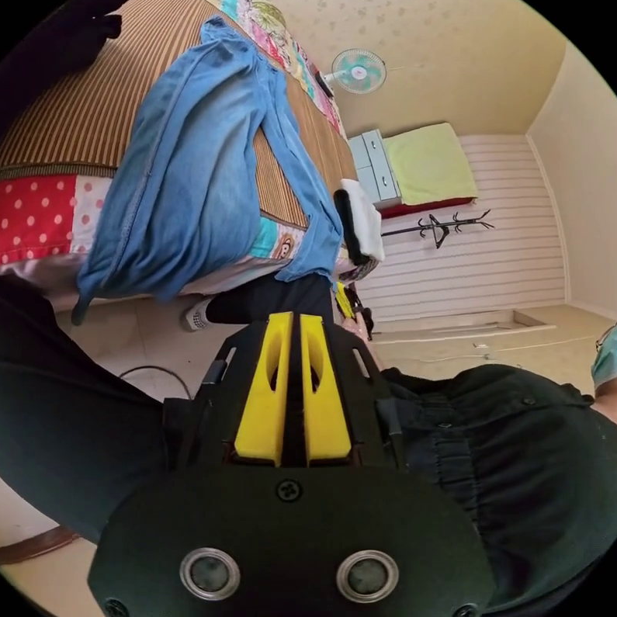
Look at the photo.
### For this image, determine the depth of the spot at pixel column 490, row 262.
2.47 metres

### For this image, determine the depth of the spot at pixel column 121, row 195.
0.18 metres

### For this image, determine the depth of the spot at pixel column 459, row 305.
2.78 metres

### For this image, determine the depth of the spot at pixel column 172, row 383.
0.91 metres

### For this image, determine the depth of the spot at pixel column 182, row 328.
1.01 metres

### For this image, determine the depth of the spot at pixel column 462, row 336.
2.01 metres

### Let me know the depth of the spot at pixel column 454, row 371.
1.35 metres

